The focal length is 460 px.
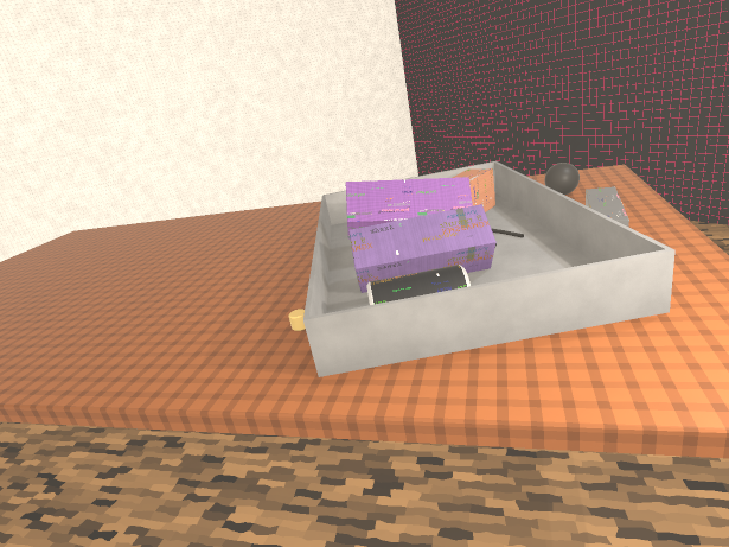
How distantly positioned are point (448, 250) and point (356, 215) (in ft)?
0.63

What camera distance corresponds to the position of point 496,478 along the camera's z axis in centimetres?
130.8

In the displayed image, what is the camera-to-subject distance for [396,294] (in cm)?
54.4

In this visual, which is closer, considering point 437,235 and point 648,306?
point 648,306

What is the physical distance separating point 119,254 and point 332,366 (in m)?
0.92

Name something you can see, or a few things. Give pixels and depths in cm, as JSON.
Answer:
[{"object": "box", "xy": [403, 199], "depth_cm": 77.4}, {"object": "ball", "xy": [562, 178], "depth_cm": 92.4}]

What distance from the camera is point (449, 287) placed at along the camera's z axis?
1.775ft

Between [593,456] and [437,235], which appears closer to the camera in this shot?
[437,235]

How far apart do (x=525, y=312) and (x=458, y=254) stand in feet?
0.55

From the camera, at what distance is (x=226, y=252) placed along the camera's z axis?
3.400 ft

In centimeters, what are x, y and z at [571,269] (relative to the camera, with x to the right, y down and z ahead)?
(22.0, -0.4, 48.6)

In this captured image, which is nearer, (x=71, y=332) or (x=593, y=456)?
(x=71, y=332)

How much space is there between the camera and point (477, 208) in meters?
0.67

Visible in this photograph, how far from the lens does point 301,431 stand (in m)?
0.47

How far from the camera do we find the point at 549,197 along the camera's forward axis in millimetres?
765

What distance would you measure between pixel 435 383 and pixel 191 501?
129.5cm

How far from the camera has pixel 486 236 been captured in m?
0.64

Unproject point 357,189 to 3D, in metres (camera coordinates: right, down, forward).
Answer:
(-0.012, -0.143, 0.779)
